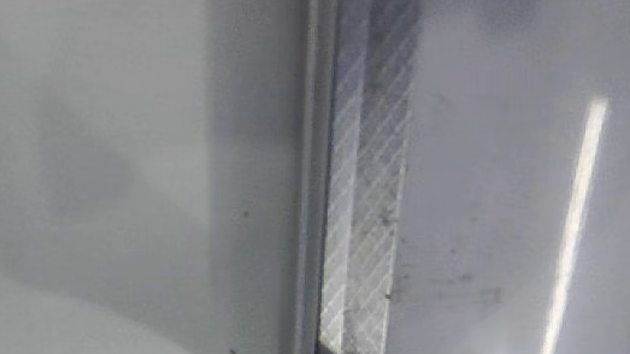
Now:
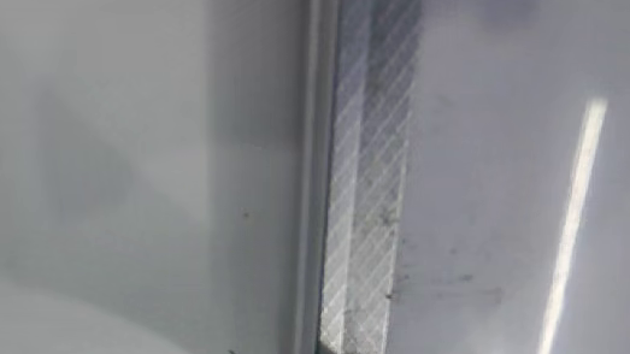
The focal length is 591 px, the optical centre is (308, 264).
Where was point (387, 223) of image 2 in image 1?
[386, 223]
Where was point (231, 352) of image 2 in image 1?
[232, 351]
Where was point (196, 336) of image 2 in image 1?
[196, 336]
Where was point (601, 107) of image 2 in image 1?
[602, 108]
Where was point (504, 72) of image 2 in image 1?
[501, 70]
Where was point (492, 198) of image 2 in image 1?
[491, 196]
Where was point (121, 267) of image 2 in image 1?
[120, 267]
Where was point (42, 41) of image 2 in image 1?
[41, 41]
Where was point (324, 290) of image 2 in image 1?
[323, 290]
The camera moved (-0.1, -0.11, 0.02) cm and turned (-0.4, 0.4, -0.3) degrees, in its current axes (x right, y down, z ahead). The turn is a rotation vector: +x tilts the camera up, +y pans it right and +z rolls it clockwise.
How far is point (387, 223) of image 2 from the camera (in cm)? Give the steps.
Match in image 1: (386, 223)
Lens distortion: small
With the camera's turn undone = (386, 223) rotated by (0.4, -0.4, 0.3) degrees = (382, 219)
Shift in x = 382 − 387 = -5 px, too small to triangulate
Depth ≈ 11.5 cm
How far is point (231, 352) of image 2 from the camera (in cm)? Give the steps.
Match in image 1: (232, 351)
Lens distortion: small
With the camera's turn undone = (232, 351) rotated by (0.4, -0.4, 0.3) degrees = (227, 346)
Shift in y = 346 − 352 = -6 px, too small to triangulate
Depth ≈ 12.7 cm
